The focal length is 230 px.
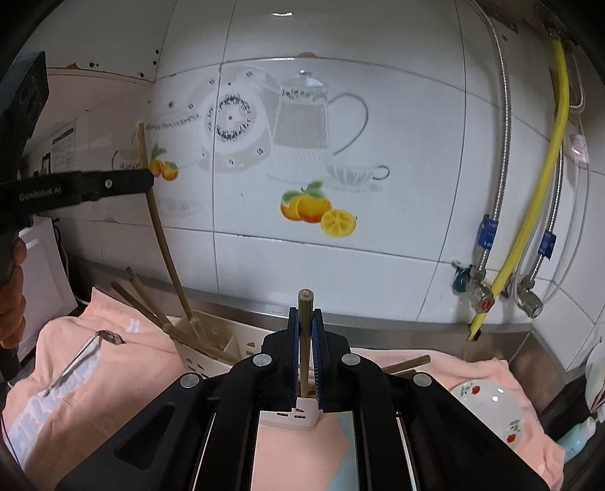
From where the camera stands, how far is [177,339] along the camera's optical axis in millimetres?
228

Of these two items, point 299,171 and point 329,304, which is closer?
point 299,171

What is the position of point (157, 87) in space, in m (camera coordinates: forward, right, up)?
(0.236, -0.225, 0.265)

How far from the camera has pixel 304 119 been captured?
24.7 centimetres

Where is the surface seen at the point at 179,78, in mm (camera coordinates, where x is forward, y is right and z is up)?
(230, -179, 263)

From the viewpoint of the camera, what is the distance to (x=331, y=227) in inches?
11.77

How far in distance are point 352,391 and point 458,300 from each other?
346 millimetres

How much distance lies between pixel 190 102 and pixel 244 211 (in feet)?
0.603

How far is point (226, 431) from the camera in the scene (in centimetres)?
4.5

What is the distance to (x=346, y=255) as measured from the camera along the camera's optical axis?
31.2 cm

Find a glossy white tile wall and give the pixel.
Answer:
[378,57]

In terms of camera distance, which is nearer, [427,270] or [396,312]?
[427,270]

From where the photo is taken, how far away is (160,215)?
0.327 m

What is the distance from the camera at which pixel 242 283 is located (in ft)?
1.166

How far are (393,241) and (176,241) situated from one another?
0.332 meters

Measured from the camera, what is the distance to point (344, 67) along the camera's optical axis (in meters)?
0.210

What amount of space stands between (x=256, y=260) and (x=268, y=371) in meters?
0.268

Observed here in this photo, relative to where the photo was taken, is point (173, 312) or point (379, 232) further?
point (173, 312)
